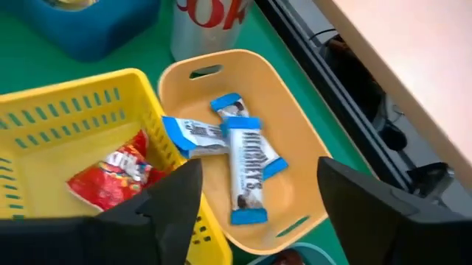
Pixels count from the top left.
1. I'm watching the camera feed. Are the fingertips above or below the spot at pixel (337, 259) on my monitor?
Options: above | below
above
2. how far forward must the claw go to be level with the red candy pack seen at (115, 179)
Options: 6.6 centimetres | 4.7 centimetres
4.7 centimetres
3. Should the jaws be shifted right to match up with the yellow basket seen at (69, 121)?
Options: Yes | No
No
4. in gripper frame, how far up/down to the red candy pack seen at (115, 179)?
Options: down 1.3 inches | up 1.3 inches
down 1.3 inches
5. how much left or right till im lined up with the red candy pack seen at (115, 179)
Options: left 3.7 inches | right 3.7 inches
left 3.7 inches
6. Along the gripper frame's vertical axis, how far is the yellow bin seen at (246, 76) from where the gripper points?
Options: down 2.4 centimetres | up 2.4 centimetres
up 2.4 centimetres
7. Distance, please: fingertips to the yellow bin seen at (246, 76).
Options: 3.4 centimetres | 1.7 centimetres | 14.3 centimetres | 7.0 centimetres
14.3 centimetres
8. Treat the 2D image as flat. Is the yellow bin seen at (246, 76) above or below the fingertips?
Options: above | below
above
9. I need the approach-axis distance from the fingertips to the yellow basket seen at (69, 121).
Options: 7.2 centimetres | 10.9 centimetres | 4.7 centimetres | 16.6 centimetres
7.2 centimetres
